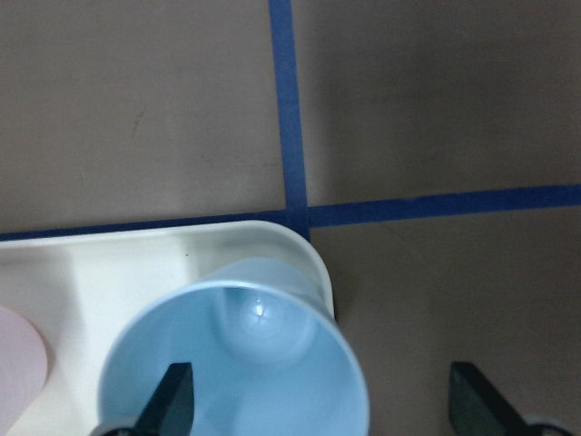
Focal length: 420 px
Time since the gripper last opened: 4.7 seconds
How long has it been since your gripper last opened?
4.7 seconds.

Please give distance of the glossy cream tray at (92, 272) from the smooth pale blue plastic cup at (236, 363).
Just about 8.0 cm.

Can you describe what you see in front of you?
A pale blue cup sits in a white tray, with part of a pink object at the left edge. The tray rests on a grey-brown surface marked with crossing strips of dark blue tape. The dark tips of my gripper show along the bottom of the view.

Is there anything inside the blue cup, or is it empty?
It looks empty.

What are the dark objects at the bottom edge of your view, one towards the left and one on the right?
The fingers of my gripper.

